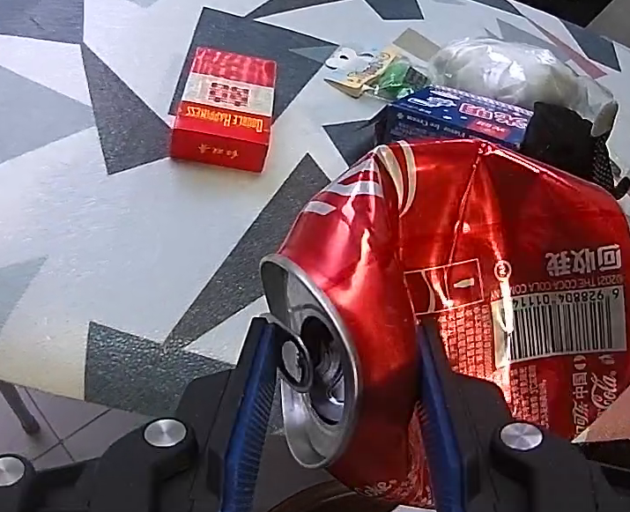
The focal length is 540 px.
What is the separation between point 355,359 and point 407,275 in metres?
0.031

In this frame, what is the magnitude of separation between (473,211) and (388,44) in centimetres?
36.9

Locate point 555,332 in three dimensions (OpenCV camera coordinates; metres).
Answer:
(0.061, 0.021, 0.129)

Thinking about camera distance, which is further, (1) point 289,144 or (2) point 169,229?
(1) point 289,144

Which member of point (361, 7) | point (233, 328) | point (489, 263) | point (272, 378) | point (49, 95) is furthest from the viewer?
point (361, 7)

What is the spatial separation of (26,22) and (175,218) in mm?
217

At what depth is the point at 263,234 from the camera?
292 mm

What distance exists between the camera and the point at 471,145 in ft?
0.444

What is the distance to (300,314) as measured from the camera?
11.5 centimetres

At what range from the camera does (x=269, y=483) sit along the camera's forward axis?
2.231 ft

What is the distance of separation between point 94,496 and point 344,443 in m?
0.057

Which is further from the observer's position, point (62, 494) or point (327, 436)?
point (327, 436)

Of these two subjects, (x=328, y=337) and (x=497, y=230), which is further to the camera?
(x=497, y=230)

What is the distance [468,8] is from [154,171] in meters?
0.459

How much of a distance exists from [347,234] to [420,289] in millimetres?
25

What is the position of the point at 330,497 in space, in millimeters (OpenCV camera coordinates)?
(10, 179, 373)

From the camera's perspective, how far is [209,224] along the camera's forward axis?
0.936 feet

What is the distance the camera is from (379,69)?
41.0 cm

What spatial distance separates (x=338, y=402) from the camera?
0.113 metres

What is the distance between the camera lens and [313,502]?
36.4 cm

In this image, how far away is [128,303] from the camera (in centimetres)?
24.5

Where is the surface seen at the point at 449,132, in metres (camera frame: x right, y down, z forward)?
(0.077, -0.069, 0.296)

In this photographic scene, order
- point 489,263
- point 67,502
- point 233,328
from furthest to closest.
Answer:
1. point 233,328
2. point 489,263
3. point 67,502
